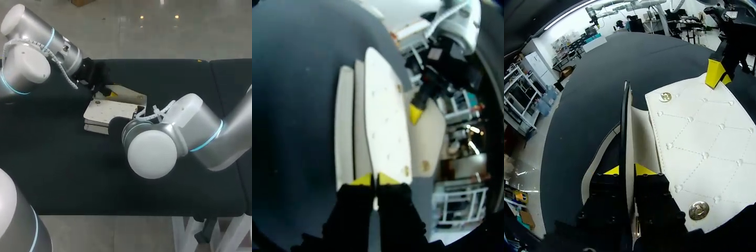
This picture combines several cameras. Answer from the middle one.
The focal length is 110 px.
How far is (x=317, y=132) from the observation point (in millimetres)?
118

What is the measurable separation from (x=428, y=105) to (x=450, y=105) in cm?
291.0

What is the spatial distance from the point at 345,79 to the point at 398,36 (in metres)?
3.366

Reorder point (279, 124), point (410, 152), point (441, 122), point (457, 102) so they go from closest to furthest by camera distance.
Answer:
point (279, 124) < point (441, 122) < point (410, 152) < point (457, 102)

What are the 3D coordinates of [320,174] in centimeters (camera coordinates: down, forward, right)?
(5.5, 10.7, -6.5)

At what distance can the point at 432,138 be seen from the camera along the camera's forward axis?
7.03 inches

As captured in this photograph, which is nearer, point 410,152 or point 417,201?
point 410,152

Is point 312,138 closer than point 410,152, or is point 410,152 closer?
point 312,138

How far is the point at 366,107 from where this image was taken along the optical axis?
0.108 metres

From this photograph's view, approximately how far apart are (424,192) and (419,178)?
0.263ft

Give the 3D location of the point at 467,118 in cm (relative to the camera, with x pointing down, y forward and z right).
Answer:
(-23.1, 227.5, 238.6)

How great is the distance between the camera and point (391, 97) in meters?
0.163

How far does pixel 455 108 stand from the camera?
81.71 inches

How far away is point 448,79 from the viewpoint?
0.510ft

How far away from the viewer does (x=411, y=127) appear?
22.5cm

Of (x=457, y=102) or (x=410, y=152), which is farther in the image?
(x=457, y=102)

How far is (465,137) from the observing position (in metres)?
3.032

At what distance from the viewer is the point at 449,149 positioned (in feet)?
11.372

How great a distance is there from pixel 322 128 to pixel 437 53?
8.34 inches

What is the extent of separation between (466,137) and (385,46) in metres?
4.089

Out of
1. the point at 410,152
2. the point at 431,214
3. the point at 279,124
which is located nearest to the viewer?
the point at 279,124

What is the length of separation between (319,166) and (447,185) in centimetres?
362.3

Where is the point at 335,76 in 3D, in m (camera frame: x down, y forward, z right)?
(-0.079, 0.158, -0.067)
